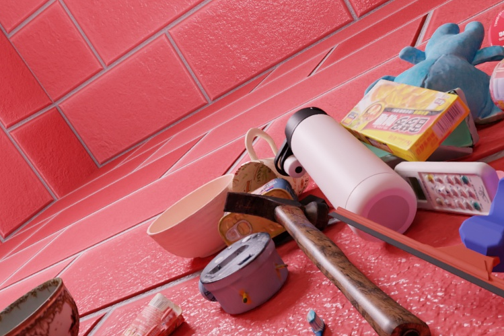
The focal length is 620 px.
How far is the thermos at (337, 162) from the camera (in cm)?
67.5
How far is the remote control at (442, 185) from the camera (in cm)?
56.9
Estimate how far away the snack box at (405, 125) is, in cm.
67.2
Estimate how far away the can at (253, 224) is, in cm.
76.4
